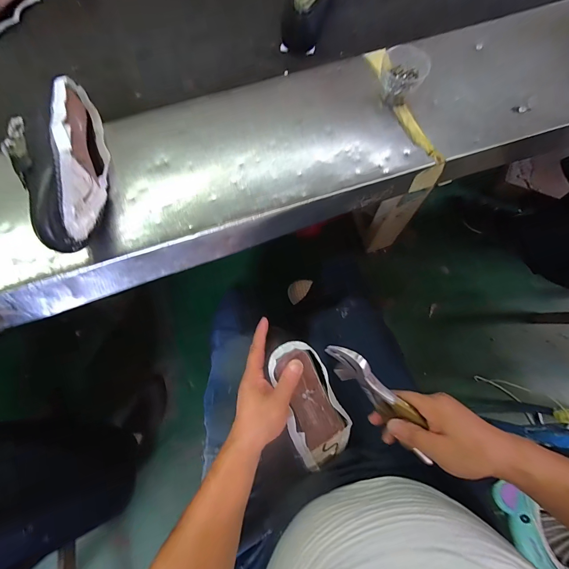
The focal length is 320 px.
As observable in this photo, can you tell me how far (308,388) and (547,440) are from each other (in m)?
0.464

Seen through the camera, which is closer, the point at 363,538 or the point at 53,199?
the point at 363,538

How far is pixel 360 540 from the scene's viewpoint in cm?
30.6

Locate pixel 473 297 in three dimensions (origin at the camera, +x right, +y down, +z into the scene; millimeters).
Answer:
(662, 47, 1111)

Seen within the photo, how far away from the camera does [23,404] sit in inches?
39.63

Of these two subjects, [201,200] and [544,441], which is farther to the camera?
[544,441]

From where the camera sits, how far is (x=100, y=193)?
41.2 centimetres

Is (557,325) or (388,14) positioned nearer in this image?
(388,14)

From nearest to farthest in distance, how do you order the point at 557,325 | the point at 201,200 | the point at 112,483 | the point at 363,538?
the point at 363,538
the point at 201,200
the point at 112,483
the point at 557,325

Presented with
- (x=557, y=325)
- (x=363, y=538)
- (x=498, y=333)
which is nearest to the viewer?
(x=363, y=538)

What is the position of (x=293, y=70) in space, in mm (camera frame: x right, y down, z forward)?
(16, -371, 549)

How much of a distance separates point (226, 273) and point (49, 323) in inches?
24.50

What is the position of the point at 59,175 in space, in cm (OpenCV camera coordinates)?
(-24.6, -12.0, 34.7)

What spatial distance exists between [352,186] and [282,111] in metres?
0.166

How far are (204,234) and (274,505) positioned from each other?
376mm

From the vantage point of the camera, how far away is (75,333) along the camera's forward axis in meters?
1.060

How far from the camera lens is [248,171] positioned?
446 millimetres

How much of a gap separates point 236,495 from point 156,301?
2.629ft

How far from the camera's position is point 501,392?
0.987 meters

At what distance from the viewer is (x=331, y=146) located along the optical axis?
1.487ft

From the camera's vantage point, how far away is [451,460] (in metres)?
0.326

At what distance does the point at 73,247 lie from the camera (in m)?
0.365

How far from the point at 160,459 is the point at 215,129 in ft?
3.108
